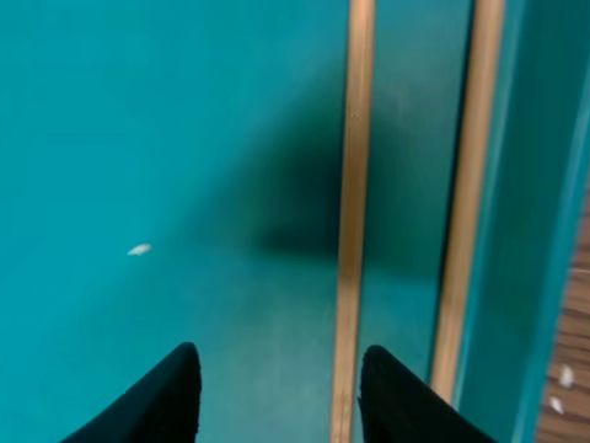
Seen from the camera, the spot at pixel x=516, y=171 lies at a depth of 10.8 centimeters.
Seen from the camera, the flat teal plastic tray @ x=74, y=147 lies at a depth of 13.2 centimeters.
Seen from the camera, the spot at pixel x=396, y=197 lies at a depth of 11.8 centimeters.
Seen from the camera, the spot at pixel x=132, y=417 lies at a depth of 6.0 centimeters.
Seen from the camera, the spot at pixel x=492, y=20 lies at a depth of 10.5 centimeters.
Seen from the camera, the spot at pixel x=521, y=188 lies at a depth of 10.7 centimeters.
